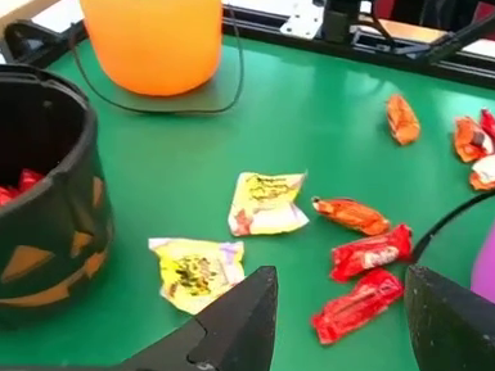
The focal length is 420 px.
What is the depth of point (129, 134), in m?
0.471
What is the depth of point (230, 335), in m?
0.068
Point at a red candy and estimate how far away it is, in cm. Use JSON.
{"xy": [372, 252], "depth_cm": 36.1}
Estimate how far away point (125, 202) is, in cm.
40.2
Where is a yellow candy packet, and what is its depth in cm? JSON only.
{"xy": [264, 215], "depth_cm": 38.7}
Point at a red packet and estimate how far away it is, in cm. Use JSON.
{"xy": [350, 311], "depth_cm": 32.7}
